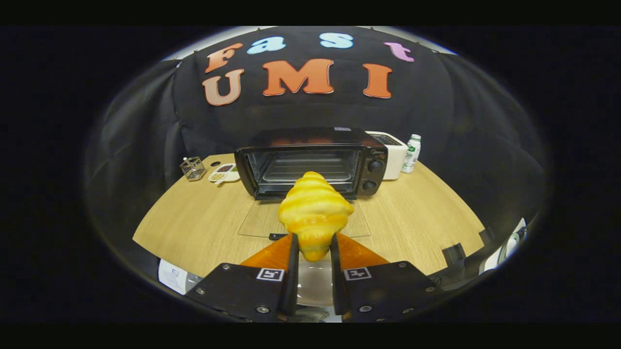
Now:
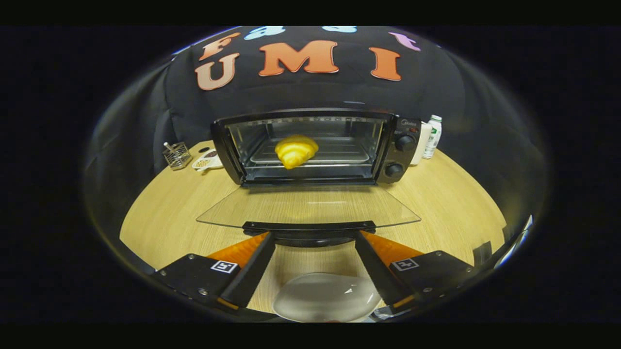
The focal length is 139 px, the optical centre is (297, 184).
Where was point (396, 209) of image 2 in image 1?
[372, 217]
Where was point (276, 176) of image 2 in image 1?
[281, 190]
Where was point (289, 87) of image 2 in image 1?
[290, 108]
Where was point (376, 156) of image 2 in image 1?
[355, 176]
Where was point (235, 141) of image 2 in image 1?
[251, 164]
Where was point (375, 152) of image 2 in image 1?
[354, 173]
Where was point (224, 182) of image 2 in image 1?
[239, 194]
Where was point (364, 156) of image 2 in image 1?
[347, 175]
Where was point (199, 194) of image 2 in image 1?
[218, 203]
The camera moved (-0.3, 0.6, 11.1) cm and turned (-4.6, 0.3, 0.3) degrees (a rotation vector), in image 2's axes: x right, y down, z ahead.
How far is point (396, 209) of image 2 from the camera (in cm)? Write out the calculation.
Same point in image 1: (372, 217)
Lens distortion: too large to triangulate
Estimated depth ≈ 21.5 cm
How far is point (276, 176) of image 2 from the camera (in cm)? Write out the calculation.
Same point in image 1: (281, 190)
Lens distortion: small
Without the rotation = (281, 190) rotated by (4.6, -0.3, -0.3) degrees = (280, 179)
Shift in x = 280 - 276 = 4 px, too small to triangulate
Estimated depth ≈ 29.3 cm
